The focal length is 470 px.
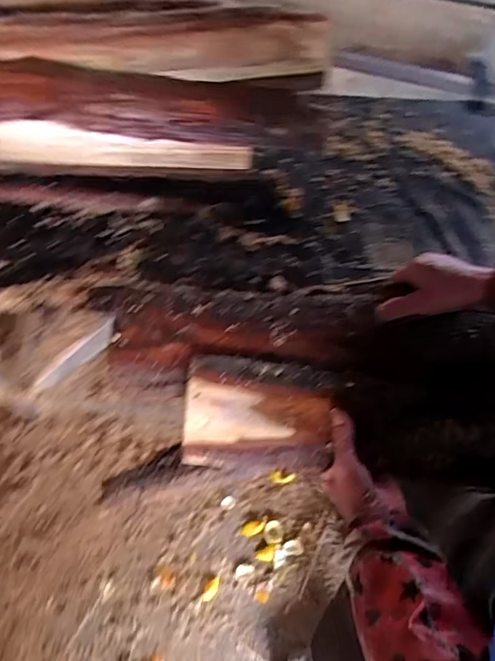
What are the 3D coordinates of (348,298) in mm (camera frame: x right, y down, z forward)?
(130, -41, 608)

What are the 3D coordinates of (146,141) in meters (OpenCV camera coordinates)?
(-0.175, -0.330, 0.821)

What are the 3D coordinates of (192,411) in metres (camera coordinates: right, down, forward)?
(-0.064, 0.093, 0.542)

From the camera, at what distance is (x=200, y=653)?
115.4 centimetres

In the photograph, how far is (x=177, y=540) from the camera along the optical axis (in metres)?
1.274

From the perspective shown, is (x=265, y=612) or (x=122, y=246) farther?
(x=265, y=612)

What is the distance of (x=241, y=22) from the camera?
79.2 centimetres

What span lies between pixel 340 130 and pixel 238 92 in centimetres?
22.3

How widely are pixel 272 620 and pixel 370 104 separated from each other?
123.6 centimetres

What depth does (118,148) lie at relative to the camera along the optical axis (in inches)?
32.64

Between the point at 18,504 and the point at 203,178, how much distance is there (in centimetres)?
105.6

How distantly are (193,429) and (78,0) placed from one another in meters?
0.771

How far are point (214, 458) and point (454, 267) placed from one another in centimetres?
36.3

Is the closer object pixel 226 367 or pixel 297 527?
pixel 226 367

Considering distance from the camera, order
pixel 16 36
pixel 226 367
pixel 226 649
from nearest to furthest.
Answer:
pixel 226 367 < pixel 16 36 < pixel 226 649

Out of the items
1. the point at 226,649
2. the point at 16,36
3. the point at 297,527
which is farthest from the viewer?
the point at 297,527

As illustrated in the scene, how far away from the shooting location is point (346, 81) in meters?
2.326

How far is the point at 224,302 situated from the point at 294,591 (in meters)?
0.954

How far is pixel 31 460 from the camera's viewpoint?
53.93 inches

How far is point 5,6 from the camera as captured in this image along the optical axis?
0.854 metres

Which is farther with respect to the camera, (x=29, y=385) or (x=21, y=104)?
(x=29, y=385)

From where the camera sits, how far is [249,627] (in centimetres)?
118.3

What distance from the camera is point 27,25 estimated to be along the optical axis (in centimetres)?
78.0
